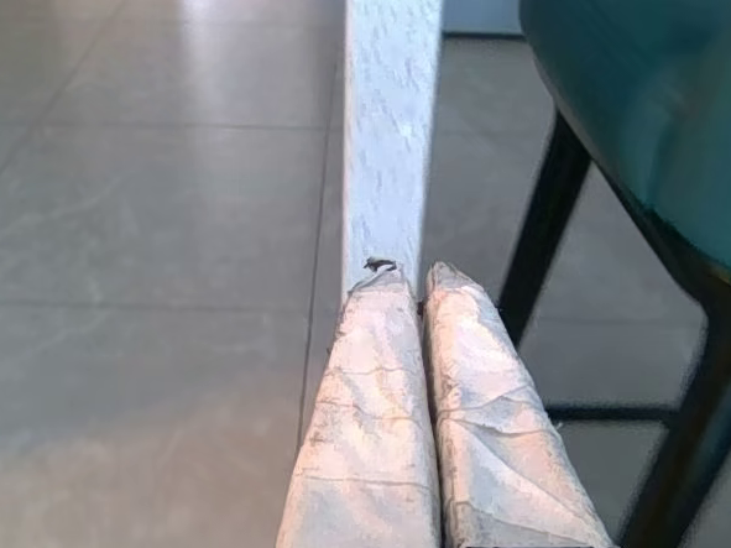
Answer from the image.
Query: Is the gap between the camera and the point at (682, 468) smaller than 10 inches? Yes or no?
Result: No.
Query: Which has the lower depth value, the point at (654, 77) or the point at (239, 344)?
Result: point at (654, 77)
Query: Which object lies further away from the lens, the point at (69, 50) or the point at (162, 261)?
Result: point at (69, 50)
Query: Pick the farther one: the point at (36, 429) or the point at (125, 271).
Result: point at (125, 271)
